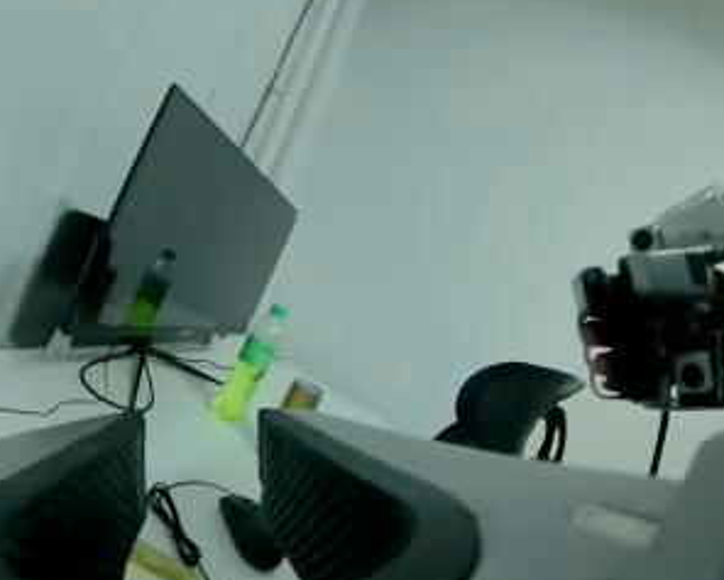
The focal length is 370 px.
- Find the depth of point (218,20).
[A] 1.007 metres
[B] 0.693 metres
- [B]
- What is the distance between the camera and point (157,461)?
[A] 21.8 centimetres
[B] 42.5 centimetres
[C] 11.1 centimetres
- [B]
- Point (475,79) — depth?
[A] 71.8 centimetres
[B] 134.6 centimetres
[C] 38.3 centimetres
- [B]
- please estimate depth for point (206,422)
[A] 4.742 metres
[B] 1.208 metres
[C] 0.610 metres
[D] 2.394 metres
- [C]
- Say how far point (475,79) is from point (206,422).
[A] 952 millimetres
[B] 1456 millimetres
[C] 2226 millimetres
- [B]
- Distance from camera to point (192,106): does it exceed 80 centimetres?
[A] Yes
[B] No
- [B]
